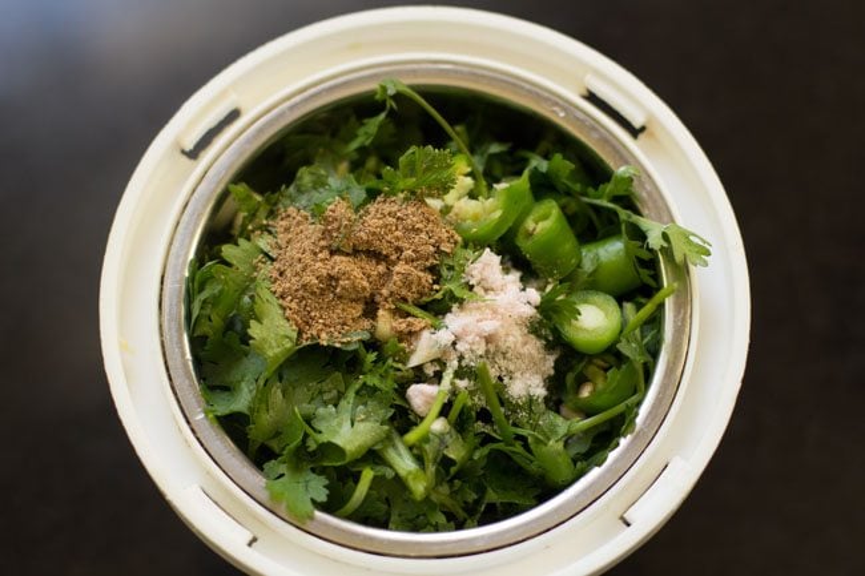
**distance from camera to the cilantro stem at (449, 132)? (Unit: centimetres)**
25.9cm

**the depth at the green chili at (491, 212)? (Unit: centimetres)**
25.1cm

**Could you tell me how far apart the green chili at (491, 212) and the white salt powder at (494, 330) really are? (Unit: centimetres)**
2.6cm

